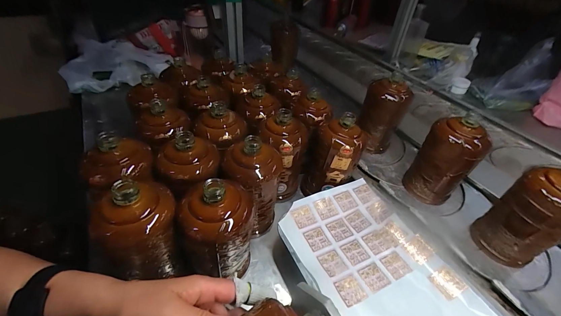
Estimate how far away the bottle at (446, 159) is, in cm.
48.1
